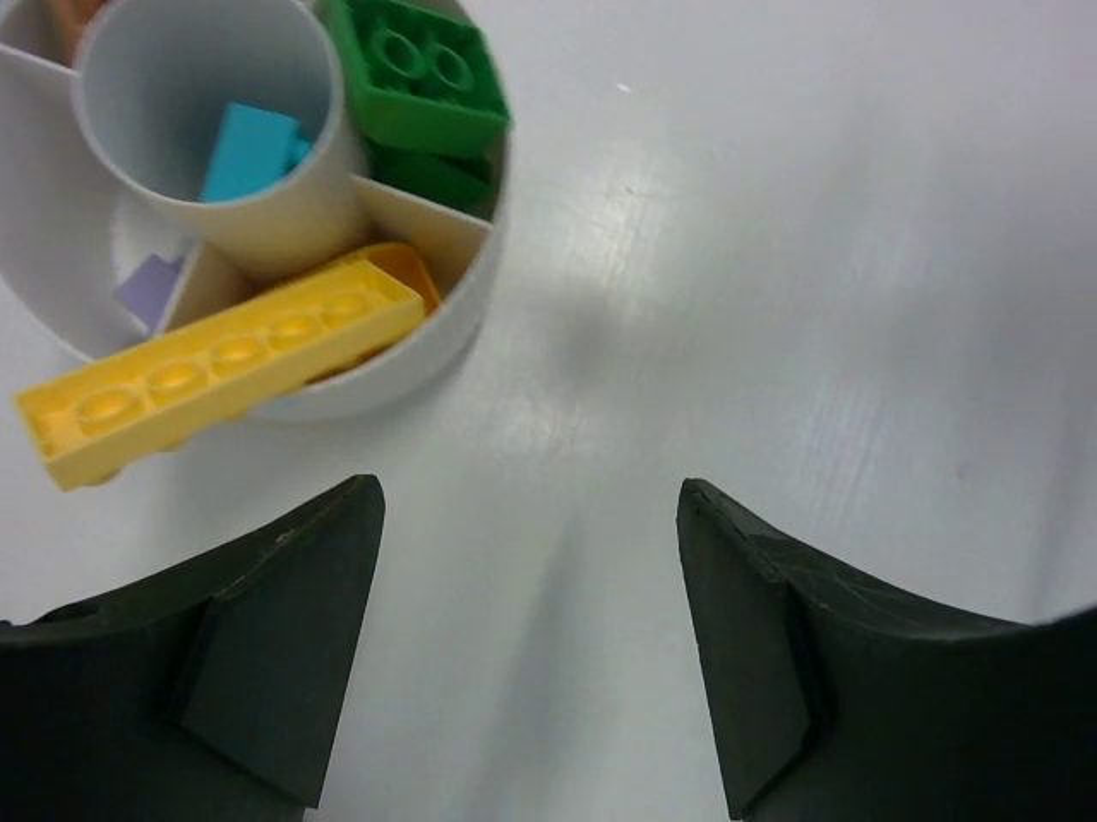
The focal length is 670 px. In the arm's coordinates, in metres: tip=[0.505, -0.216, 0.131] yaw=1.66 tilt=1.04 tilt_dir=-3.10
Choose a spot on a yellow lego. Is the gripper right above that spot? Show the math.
Yellow lego: pixel (131, 406)
Going straight down, the gripper lands at: (516, 508)
Gap right in the image ≈ -0.090 m
Gap up in the image ≈ 0.020 m
Image right, in the arm's axes = (cos(yaw), sin(yaw)) = (cos(1.66), sin(1.66)) = (-0.089, 0.996)
Image up, in the arm's axes = (-sin(yaw), cos(yaw)) = (-0.996, -0.089)
Move = gap right · image right + gap up · image up = -0.090 · (-0.089, 0.996) + 0.020 · (-0.996, -0.089) = (-0.012, -0.091) m
Goal = tip + move = (0.505, -0.216) + (-0.012, -0.091) = (0.493, -0.307) m
Distance to move = √((-0.012)² + (-0.091)²) = 0.092 m
Lined up (within 0.02 m)? 0.092 ≥ 0.02, so no
